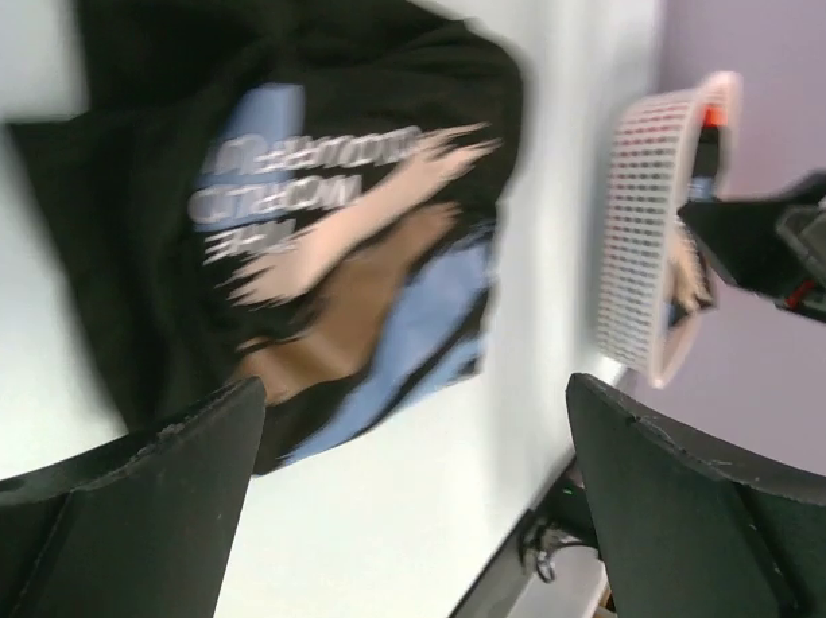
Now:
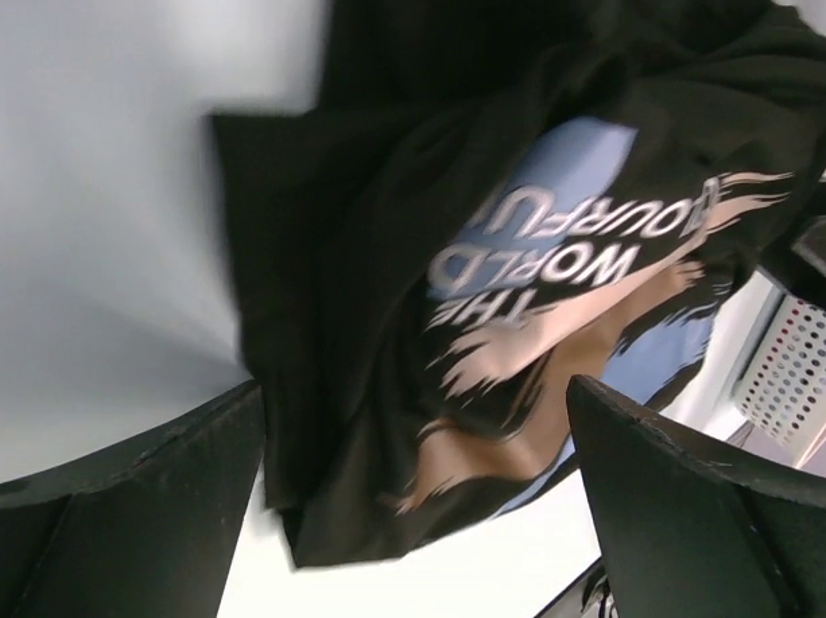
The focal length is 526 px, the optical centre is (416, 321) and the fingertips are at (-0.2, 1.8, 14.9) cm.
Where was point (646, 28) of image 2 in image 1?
[331, 39]
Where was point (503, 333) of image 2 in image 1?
[281, 258]
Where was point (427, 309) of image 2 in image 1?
[199, 241]
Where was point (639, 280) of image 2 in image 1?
[383, 208]
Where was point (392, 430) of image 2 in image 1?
[207, 342]
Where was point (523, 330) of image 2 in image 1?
[294, 253]
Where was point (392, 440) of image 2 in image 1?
[211, 352]
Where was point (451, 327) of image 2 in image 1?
[231, 258]
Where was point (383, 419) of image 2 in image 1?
[196, 336]
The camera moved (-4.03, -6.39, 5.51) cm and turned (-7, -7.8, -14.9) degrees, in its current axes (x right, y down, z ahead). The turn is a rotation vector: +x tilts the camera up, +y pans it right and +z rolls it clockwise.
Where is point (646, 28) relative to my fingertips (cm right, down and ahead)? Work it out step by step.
Match in image 1: (331, 39)
Lens distortion: small
With the camera's turn undone = (331, 39) rotated by (7, 7.8, 14.9) degrees = (488, -52)
Disparity in x = 488 - 646 = -158 px
Pixels from centre = 488 - 416 = 72 px
Depth = (focal length × move right - pixels from centre × move ahead) / disparity = (526 × (-4.03) - 72 × 5.51) / (-158) = (-2119.78 - 396.72) / (-158) = -2516.5 / (-158) = 15.9 cm
Right of the camera = (x - centre x) × depth / focal length = (646 - 416) × 15.9 / 526 = 7.0 cm
Down from the camera = (y - centre y) × depth / focal length = (28 - 321) × 15.9 / 526 = -8.9 cm
From the fingertips = (right, down, depth) - fingertips = (7.0, -8.9, 15.9) - (-0.2, 1.8, 14.9) = (7.2, -10.7, 1.0) cm
Between the fingers? no
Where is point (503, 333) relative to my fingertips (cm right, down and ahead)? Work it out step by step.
Match in image 1: (281, 258)
Lens distortion: small
With the camera's turn undone = (281, 258) rotated by (7, 7.8, 14.9) degrees = (381, 171)
Disparity in y = 171 - 333 = -162 px
Pixels from centre = 171 - 321 = -150 px
Depth = (focal length × move down - pixels from centre × move ahead) / disparity = (526 × (-6.39) - (-150) × 5.51) / (-162) = (-3361.14 - (-826.5)) / (-162) = -2534.64 / (-162) = 15.6 cm
Right of the camera = (x - centre x) × depth / focal length = (503 - 416) × 15.6 / 526 = 2.6 cm
Down from the camera = (y - centre y) × depth / focal length = (333 - 321) × 15.6 / 526 = 0.4 cm
From the fingertips = (right, down, depth) - fingertips = (2.6, 0.4, 15.6) - (-0.2, 1.8, 14.9) = (2.8, -1.4, 0.7) cm
Between the fingers? maybe
